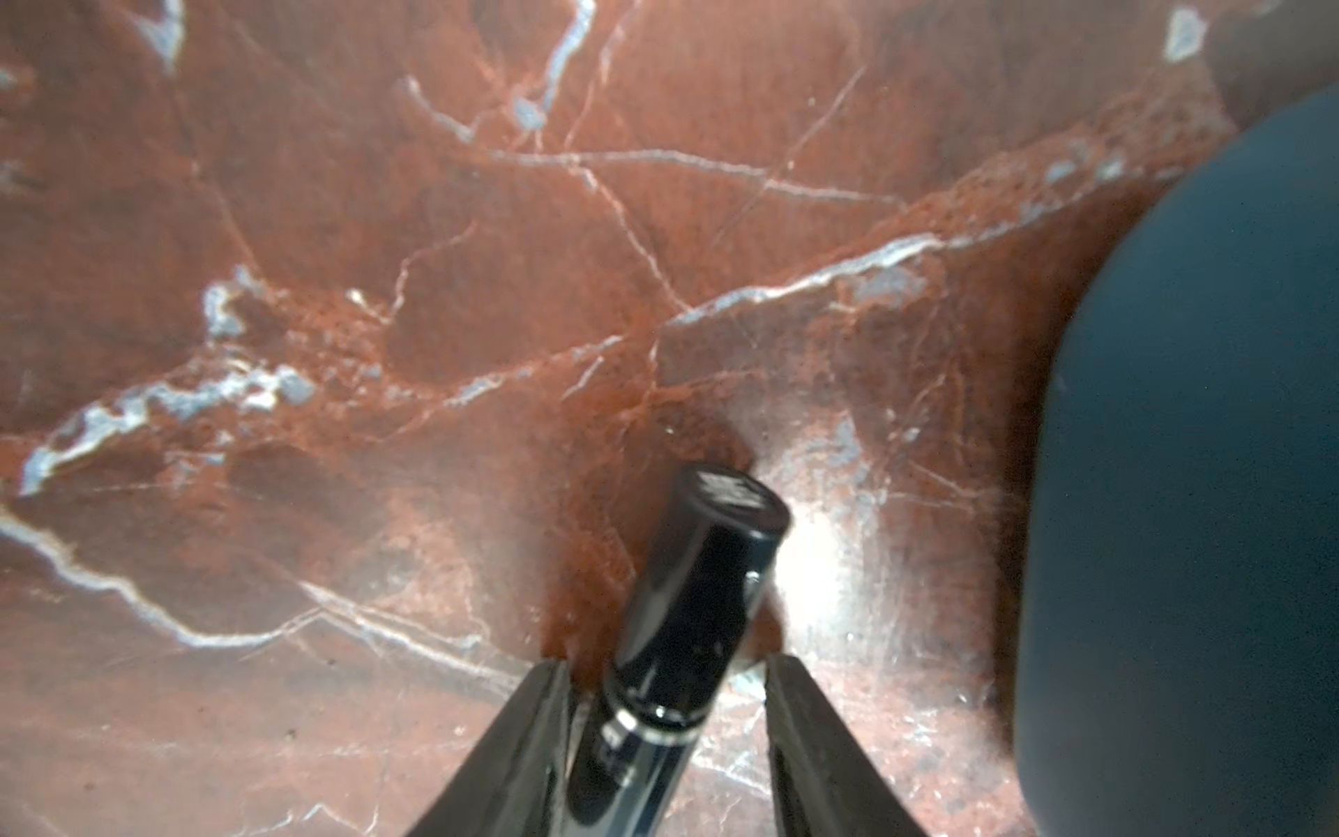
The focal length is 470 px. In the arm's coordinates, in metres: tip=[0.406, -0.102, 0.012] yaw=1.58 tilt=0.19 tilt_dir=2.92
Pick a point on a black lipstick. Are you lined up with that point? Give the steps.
Black lipstick: at (644, 710)
Where the gripper would land: (667, 681)
Error right in the picture ≈ -0.004 m
Error up in the picture ≈ 0.010 m, after correcting for the viewing angle (in raw pixels, the point is below the landing spot)
Picture right, in the arm's axes = (cos(yaw), sin(yaw)) = (cos(1.58), sin(1.58)) = (-0.009, 1.000)
Picture up, in the arm's axes = (-sin(yaw), cos(yaw)) = (-1.000, -0.009)
Move = error right * picture right + error up * picture up = -0.004 * (-0.009, 1.000) + 0.010 * (-1.000, -0.009) = (-0.010, -0.004) m
New position = tip + move = (0.406, -0.102) + (-0.010, -0.004) = (0.396, -0.106) m
Length of the move = sqrt((-0.010)^2 + (-0.004)^2) = 0.011 m
Lined up (within 0.02 m)? 0.011 < 0.02, so yes
